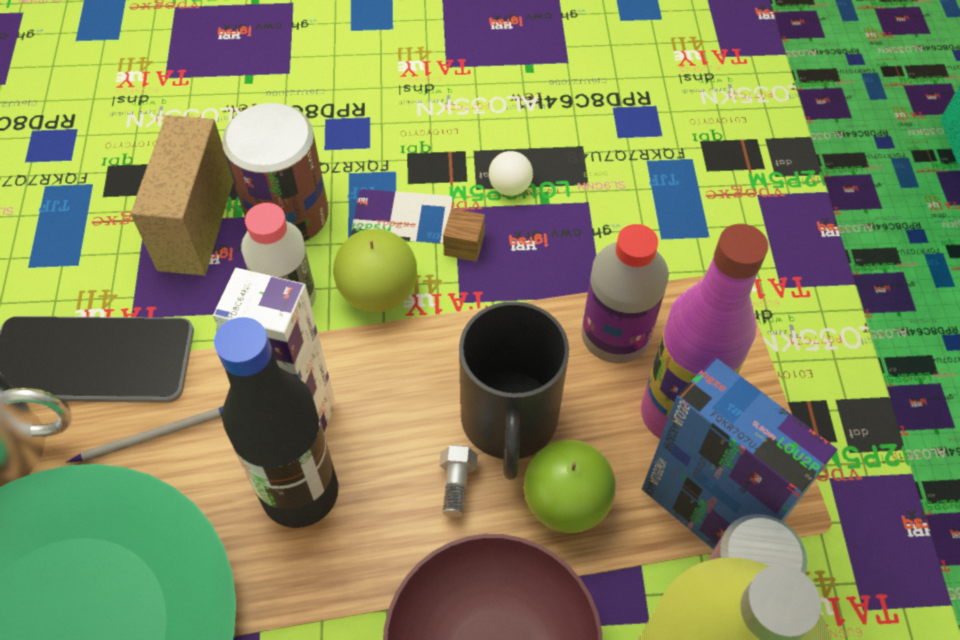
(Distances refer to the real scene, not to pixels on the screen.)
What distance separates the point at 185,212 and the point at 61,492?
0.775 ft

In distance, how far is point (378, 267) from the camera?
810mm

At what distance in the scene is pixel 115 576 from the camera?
2.416 feet

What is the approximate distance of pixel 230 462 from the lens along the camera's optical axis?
78.8cm

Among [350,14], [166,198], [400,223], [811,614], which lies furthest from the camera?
[350,14]

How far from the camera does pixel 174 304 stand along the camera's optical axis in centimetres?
86.5

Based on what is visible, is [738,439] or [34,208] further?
[34,208]

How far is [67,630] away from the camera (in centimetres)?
71.6

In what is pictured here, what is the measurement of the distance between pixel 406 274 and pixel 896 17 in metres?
1.958

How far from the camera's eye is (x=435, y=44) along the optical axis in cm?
102.9

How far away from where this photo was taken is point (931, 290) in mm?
1956

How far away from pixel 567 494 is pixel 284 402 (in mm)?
215

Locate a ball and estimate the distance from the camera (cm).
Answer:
(510, 173), 89.6 cm

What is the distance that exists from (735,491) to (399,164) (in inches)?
17.80

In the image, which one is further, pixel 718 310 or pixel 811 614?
pixel 718 310

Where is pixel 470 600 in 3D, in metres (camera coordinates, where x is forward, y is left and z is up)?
(0.728, 0.007, -0.202)

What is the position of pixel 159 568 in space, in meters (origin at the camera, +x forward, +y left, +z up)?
(0.738, 0.234, -0.181)

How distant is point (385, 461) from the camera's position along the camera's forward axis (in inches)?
31.06
